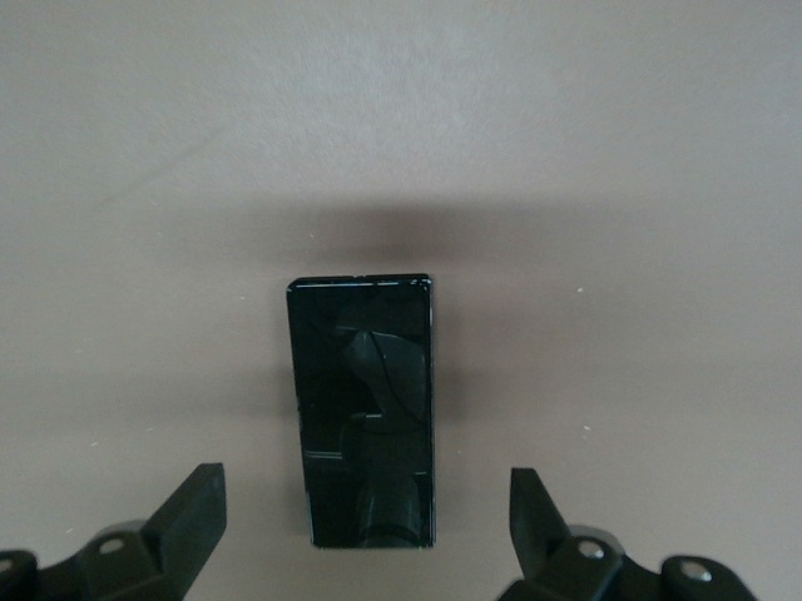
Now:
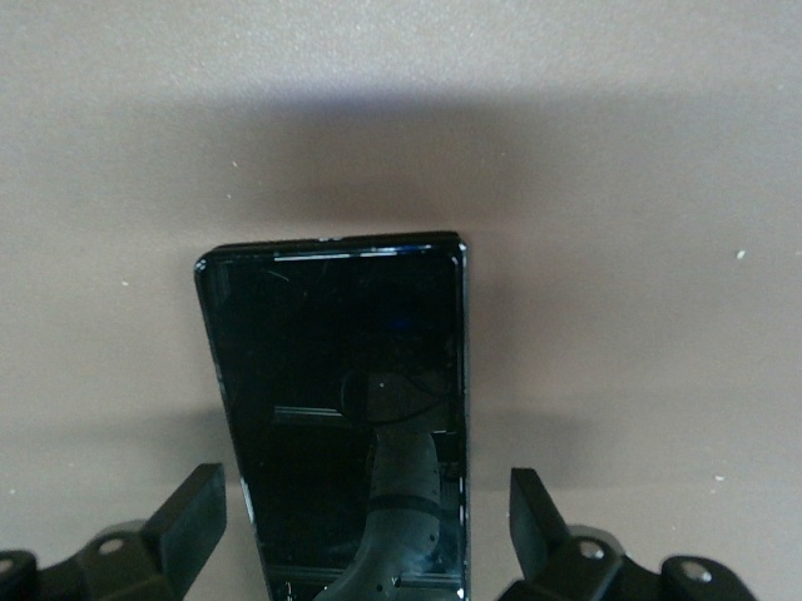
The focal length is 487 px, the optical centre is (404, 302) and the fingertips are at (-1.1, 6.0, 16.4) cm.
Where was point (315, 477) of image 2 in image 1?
[343, 415]
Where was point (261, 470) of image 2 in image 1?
[311, 409]
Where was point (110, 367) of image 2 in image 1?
[224, 346]
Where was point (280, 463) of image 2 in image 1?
[323, 405]
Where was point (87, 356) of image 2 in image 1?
[211, 339]
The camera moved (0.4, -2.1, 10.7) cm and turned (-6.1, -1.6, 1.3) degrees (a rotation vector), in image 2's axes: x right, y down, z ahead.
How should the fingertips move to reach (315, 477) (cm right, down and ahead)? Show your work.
Same point in image 1: (343, 415)
Lens distortion: small
Without the rotation = (343, 415) rotated by (6.1, 1.6, -1.3) degrees = (360, 362)
Shift in y = 362 − 477 = -115 px
Pixels from centre = 362 − 302 = 60 px
Depth = (focal length × move down − pixels from centre × move ahead) / shift = (487 × (-2.1) − 60 × 10.7) / (-115) = (-1022.7 − 642) / (-115) = -1664.7 / (-115) = 14.5 cm
Right of the camera = (x − centre x) × depth / focal length = (315 − 404) × 14.5 / 487 = -2.6 cm
Down from the camera = (y − centre y) × depth / focal length = (477 − 302) × 14.5 / 487 = 5.2 cm
From the fingertips = (right, down, depth) − fingertips = (-2.6, 5.2, 14.5) − (-1.1, 6.0, 16.4) = (-1.5, -0.8, -1.9) cm
Between the fingers? yes
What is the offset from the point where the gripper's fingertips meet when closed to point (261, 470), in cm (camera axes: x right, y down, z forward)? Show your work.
Same point in image 1: (311, 409)
Lens distortion: small
Without the rotation = (311, 409) rotated by (6.1, 1.6, -1.3) degrees = (328, 357)
Shift in y = 357 − 470 = -113 px
Pixels from centre = 357 − 302 = 55 px
Depth = (focal length × move down − pixels from centre × move ahead) / shift = (487 × (-2.1) − 55 × 10.7) / (-113) = (-1022.7 − 588.5) / (-113) = -1611.2 / (-113) = 14.3 cm
Right of the camera = (x − centre x) × depth / focal length = (261 − 404) × 14.3 / 487 = -4.2 cm
Down from the camera = (y − centre y) × depth / focal length = (470 − 302) × 14.3 / 487 = 4.9 cm
From the fingertips = (right, down, depth) − fingertips = (-4.2, 4.9, 14.3) − (-1.1, 6.0, 16.4) = (-3.1, -1.1, -2.1) cm
Between the fingers? maybe
